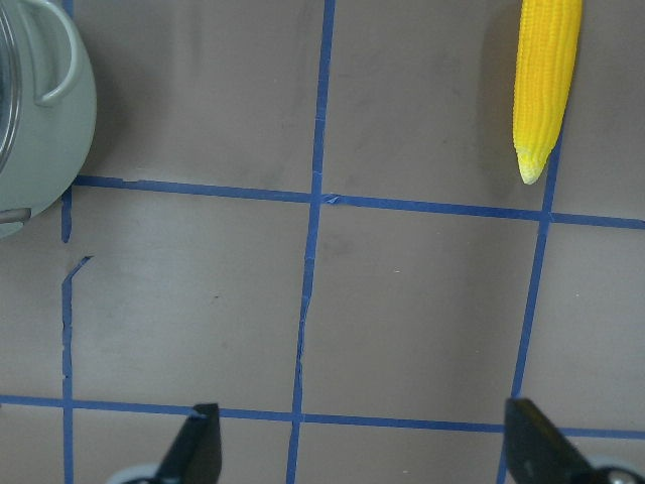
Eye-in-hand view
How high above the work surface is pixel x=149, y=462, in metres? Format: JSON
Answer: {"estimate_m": 0.000}
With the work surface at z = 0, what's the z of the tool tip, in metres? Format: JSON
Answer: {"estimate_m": 0.323}
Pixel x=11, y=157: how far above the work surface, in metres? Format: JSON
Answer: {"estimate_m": 0.135}
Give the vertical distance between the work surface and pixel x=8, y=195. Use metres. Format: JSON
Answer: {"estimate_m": 0.115}
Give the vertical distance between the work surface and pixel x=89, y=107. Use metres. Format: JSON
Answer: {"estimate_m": 0.055}
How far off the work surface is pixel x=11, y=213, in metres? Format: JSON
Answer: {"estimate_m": 0.102}
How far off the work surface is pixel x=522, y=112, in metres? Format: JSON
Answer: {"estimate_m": 0.031}
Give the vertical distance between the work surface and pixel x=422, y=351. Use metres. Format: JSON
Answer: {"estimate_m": 0.000}
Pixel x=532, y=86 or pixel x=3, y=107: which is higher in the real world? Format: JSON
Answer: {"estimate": "pixel x=3, y=107"}
